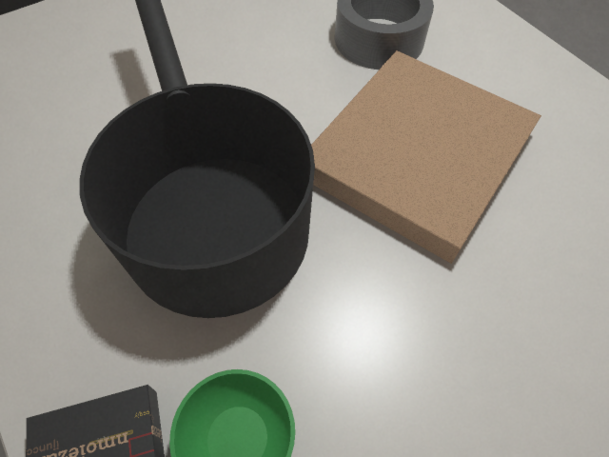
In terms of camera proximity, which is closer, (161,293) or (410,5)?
(161,293)

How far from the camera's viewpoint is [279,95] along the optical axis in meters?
0.521

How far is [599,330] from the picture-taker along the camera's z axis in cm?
38.8

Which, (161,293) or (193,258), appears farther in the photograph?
(193,258)

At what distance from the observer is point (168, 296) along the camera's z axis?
0.359m

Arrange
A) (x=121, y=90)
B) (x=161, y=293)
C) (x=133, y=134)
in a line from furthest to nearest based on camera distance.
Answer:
(x=121, y=90) → (x=133, y=134) → (x=161, y=293)

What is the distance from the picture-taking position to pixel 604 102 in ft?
1.707

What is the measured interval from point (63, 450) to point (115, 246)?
5.47 inches

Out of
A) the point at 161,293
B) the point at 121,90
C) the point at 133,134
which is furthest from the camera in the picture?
the point at 121,90

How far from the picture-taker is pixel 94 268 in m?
0.412

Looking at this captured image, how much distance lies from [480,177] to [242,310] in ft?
0.788

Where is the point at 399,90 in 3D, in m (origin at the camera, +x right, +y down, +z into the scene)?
(0.096, -0.139, 0.486)

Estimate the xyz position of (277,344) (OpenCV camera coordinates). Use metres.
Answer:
(-0.021, 0.092, 0.380)

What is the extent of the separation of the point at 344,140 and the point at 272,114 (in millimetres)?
86

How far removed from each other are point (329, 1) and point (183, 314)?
437mm

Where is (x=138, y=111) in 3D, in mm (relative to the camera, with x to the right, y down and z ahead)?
(-134, -94, 387)

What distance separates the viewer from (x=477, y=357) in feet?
1.235

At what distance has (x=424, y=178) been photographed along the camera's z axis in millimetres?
430

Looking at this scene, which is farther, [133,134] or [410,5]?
[410,5]

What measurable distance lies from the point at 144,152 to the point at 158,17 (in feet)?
0.387

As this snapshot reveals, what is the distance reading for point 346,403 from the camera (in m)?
0.358

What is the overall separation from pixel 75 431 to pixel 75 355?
69 millimetres

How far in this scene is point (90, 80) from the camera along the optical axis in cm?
53.0
